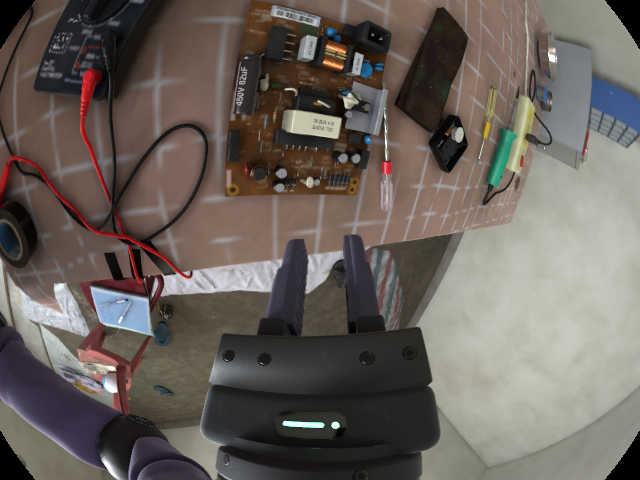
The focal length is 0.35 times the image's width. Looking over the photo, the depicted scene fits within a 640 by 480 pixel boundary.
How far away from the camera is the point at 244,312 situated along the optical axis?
49.64 inches

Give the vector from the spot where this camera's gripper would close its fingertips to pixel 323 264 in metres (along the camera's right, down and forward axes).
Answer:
(0.018, 0.142, 1.209)

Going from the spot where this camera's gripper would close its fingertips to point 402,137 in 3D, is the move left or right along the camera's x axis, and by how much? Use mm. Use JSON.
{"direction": "right", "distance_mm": 82}

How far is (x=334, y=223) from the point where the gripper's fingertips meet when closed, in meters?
0.096

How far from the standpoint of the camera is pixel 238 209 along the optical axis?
171 millimetres

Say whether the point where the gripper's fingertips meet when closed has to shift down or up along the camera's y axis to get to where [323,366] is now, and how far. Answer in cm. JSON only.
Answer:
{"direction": "down", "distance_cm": 3.2}

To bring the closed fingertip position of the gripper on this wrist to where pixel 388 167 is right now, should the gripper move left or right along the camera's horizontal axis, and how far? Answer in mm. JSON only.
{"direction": "right", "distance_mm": 63}

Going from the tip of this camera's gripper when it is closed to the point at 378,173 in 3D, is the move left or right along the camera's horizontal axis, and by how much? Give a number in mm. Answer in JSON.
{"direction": "right", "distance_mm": 56}

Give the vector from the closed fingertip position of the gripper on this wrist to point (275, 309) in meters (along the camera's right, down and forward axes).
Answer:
(-0.021, 0.024, -0.042)

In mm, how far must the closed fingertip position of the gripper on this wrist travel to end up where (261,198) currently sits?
77

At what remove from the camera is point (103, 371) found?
1.922 feet

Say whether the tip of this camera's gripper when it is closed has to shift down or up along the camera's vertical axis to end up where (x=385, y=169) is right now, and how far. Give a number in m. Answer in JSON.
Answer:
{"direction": "up", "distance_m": 0.073}

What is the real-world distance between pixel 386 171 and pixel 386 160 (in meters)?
0.011

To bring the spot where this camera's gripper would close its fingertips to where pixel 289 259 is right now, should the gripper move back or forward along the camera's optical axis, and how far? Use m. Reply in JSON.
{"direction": "back", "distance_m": 0.018}

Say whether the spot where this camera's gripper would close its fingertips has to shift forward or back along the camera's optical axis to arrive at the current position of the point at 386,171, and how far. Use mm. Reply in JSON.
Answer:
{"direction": "forward", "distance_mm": 75}

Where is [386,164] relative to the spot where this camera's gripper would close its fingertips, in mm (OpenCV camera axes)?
(61, -77, 71)

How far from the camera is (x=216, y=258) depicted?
184 mm

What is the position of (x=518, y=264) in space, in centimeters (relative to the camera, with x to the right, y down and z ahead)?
(167.1, 20.6, 136.0)
